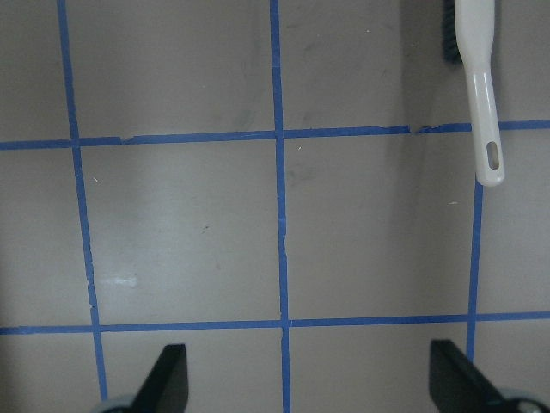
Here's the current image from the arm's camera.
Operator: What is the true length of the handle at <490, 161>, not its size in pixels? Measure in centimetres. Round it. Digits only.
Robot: 12
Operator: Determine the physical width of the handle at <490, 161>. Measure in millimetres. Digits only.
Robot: 24
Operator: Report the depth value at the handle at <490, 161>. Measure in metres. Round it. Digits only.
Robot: 0.39
